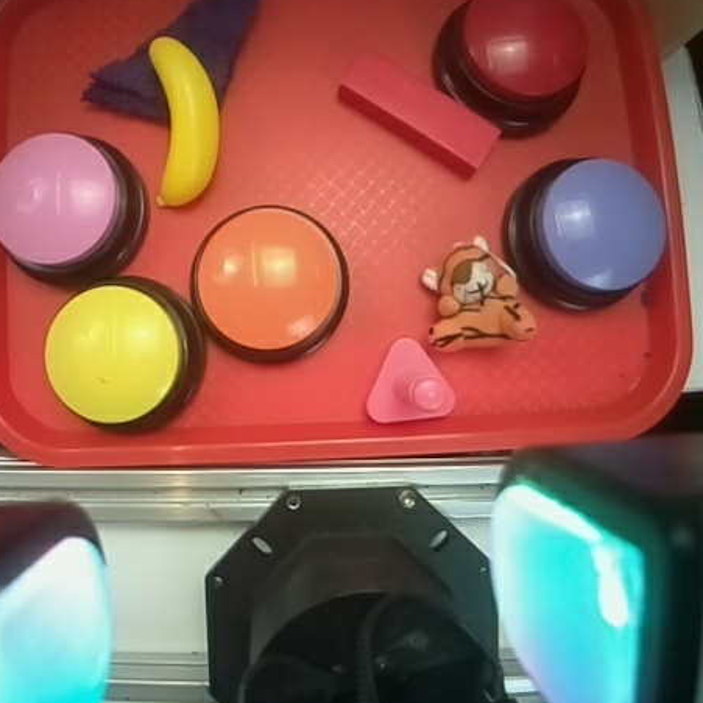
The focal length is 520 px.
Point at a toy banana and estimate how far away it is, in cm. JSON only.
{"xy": [187, 119], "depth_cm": 26.6}
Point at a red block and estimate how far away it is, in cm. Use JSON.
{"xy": [421, 109], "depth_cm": 28.2}
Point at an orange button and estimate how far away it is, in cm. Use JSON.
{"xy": [268, 281], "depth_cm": 26.1}
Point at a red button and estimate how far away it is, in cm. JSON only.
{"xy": [515, 52], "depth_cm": 26.6}
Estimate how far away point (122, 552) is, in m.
0.284
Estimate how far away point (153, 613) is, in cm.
28.3
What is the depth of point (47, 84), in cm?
29.5
